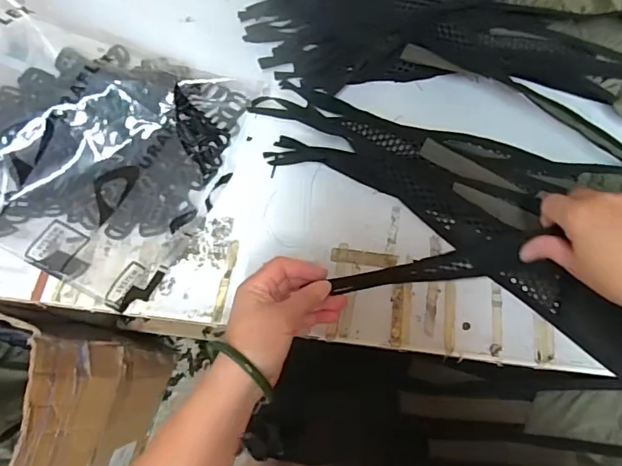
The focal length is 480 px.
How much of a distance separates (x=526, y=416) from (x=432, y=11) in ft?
1.407

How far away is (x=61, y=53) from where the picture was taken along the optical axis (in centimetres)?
58.7

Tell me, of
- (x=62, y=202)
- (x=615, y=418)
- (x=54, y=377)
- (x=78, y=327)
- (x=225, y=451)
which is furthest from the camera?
(x=78, y=327)

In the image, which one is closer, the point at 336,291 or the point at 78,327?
the point at 336,291

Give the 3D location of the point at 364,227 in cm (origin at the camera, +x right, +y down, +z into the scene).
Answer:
(6.0, -0.7, 51.5)

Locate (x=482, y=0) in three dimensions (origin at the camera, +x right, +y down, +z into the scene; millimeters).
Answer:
(188, -253, 490)

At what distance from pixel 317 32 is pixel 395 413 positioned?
42.7 centimetres

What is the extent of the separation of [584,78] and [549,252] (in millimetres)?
228

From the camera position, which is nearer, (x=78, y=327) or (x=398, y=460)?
(x=398, y=460)

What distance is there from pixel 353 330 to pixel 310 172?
177 millimetres

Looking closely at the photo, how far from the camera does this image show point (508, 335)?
18.26 inches

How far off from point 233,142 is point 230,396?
0.915 ft

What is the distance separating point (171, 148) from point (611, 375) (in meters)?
0.497

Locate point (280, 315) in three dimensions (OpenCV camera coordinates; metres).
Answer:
(-0.024, 0.070, 0.428)

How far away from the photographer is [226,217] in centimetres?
53.4

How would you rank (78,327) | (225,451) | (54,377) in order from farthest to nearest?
(78,327), (54,377), (225,451)

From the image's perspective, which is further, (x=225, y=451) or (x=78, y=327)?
(x=78, y=327)

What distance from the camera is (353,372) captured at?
19.00 inches

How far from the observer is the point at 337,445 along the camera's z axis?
0.471 meters

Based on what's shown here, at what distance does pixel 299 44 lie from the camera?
570mm

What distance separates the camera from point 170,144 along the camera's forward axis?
53.6cm

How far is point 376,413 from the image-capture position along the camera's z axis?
47.4cm

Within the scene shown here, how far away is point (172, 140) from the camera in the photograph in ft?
1.761
